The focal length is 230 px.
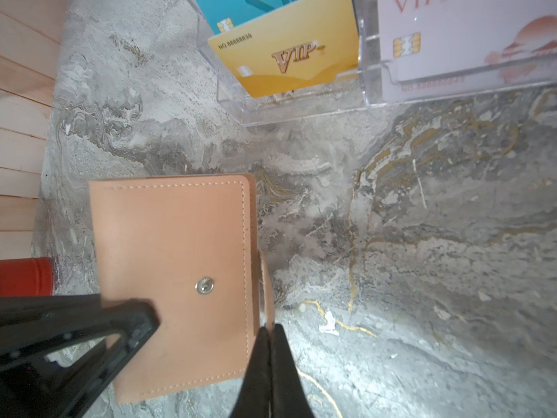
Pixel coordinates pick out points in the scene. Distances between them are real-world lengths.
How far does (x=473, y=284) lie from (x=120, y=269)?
0.168m

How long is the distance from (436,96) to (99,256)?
18.4 cm

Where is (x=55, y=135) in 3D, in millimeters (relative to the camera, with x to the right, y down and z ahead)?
(-411, -127, 411)

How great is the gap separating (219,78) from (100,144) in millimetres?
226

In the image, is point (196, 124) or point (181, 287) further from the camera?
point (196, 124)

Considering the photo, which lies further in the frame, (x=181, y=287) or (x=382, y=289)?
(x=382, y=289)

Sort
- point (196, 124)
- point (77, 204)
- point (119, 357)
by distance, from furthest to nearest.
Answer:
point (77, 204), point (196, 124), point (119, 357)

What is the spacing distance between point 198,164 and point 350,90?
0.468 ft

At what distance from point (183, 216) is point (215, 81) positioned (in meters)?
0.156

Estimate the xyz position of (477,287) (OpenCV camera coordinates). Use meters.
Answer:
(0.095, 0.035, 0.117)

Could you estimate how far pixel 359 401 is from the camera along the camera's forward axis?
0.138 metres

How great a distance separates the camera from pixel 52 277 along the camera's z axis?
0.369 meters

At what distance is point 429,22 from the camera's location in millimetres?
104

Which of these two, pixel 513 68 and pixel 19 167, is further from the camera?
pixel 19 167

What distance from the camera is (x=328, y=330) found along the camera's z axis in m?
0.150

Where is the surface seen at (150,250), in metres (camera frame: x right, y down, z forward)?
(-0.060, 0.018, 0.107)

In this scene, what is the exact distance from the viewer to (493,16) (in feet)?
0.319

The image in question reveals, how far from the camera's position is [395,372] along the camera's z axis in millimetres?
131

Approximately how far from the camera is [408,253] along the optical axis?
0.431ft

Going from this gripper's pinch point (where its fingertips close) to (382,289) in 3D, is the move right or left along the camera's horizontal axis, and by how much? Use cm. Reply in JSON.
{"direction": "right", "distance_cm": 6.4}

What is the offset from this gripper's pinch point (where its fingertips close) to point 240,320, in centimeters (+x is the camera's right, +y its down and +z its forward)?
(-1.6, 0.7, 3.1)

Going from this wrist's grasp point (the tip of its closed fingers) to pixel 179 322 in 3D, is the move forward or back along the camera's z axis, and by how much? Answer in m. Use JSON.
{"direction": "forward", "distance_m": 0.022}

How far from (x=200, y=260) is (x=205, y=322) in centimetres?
3.2

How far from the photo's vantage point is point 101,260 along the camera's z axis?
0.103 m

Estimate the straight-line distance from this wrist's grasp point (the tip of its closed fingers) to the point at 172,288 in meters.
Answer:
0.052

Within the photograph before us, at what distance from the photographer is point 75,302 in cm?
11.1

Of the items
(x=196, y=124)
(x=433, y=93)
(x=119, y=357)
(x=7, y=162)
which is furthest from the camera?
(x=7, y=162)
